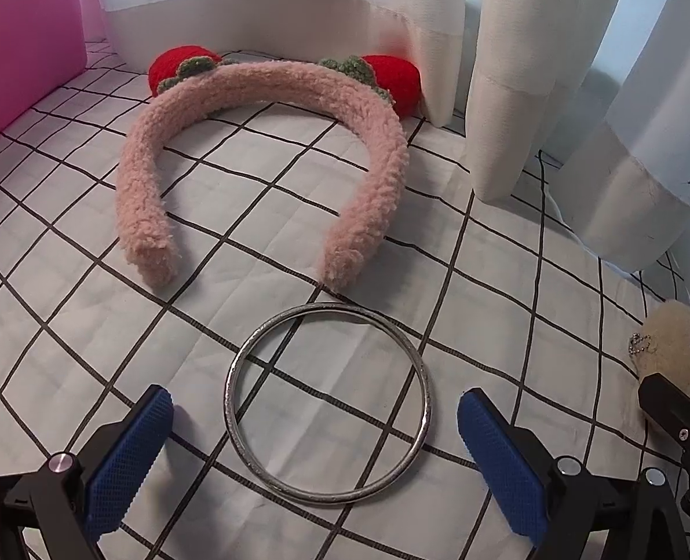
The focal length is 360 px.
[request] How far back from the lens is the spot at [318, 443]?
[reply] 108mm
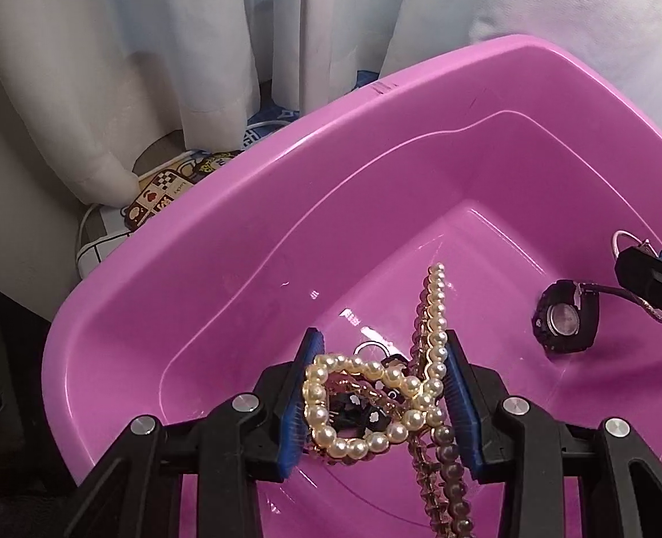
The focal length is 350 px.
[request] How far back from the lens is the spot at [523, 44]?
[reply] 176mm
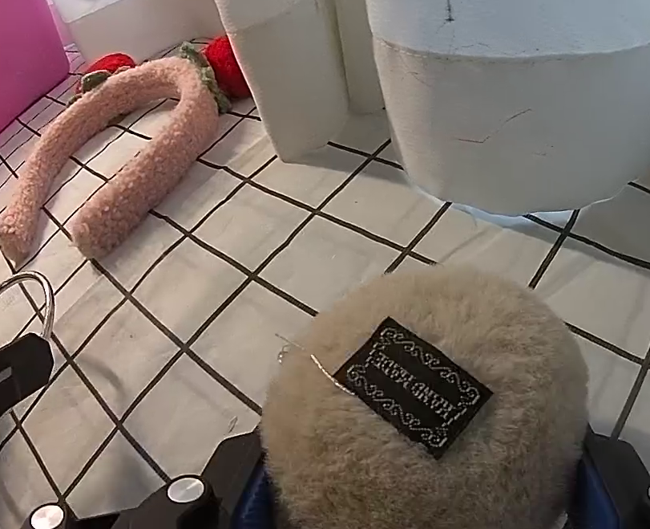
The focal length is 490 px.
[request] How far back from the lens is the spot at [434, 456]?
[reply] 77mm
